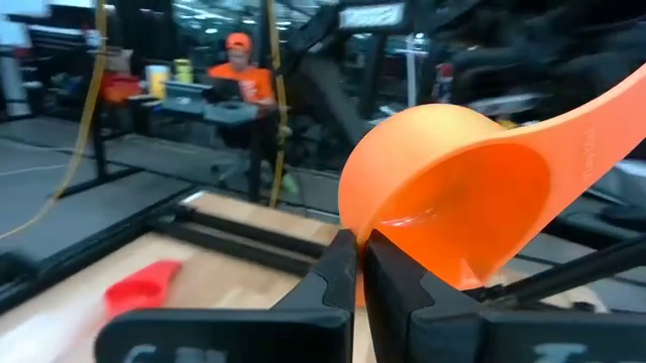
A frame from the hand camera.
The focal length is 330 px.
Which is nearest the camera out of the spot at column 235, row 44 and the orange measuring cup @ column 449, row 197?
The orange measuring cup @ column 449, row 197.
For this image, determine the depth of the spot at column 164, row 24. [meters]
3.164m.
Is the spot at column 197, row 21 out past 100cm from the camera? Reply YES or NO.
YES.
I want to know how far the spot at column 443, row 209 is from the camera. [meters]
0.158m.
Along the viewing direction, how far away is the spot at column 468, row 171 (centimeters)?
14.7cm.
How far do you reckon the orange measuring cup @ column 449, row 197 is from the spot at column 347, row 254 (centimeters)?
9.1cm.
